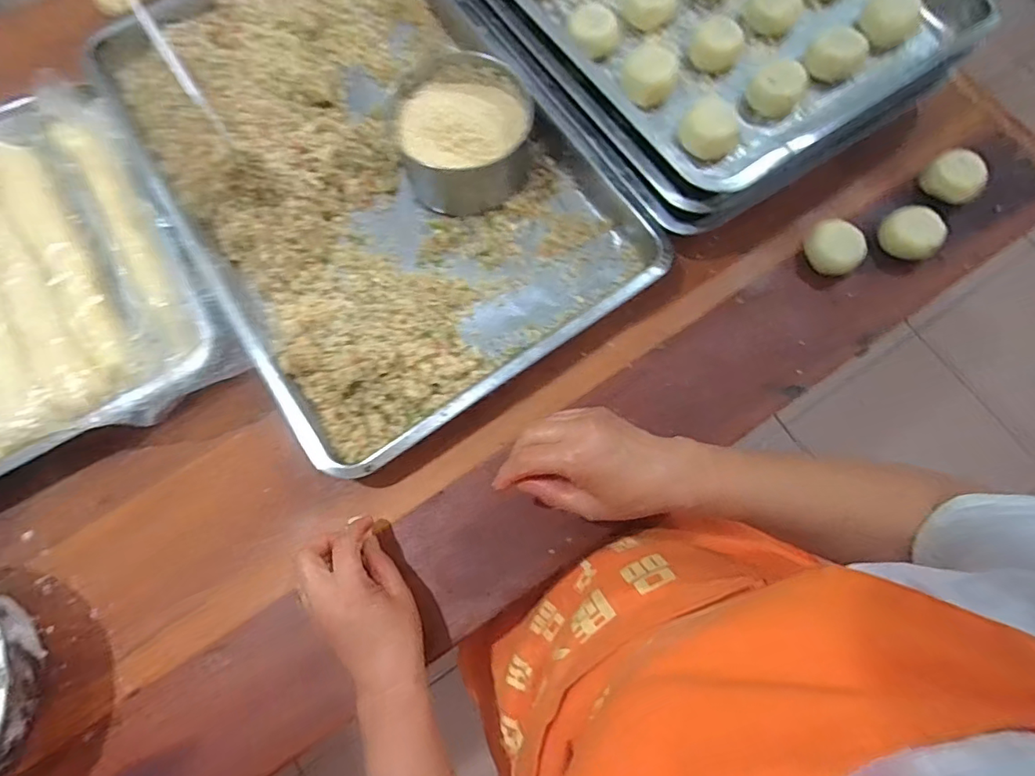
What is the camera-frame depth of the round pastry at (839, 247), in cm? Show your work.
Opposite edges: (802, 248), (868, 248)
Physical size across the line of sight ≈ 6.8 cm
Size in the image = 868 − 802 = 66 px
Focal length ≈ 520 px
Depth = focal length × physical size ÷ size in the image = 520 × 6.8 ÷ 66 = 53.6 cm
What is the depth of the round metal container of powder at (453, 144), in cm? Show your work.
Opposite edges: (461, 50), (461, 217)
Physical size across the line of sight ≈ 17.6 cm
Size in the image = 217 − 50 = 167 px
Depth = focal length × physical size ÷ size in the image = 520 × 17.6 ÷ 167 = 54.8 cm
